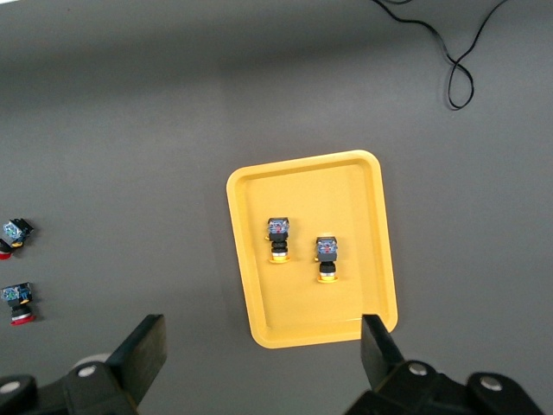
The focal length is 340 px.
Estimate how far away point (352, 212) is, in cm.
59.7
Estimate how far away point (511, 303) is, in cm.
59.7
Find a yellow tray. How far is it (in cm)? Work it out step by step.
Pixel: (331, 194)
Endpoints: (300, 159), (327, 341)
Size in pixels = √((327 - 300)² + (341 - 159)²) = 184 px
Physical size ≈ 33.0 cm
Depth = focal length · physical size / size in pixels = 340 · 33.0 / 184 = 61.0 cm
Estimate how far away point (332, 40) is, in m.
0.568
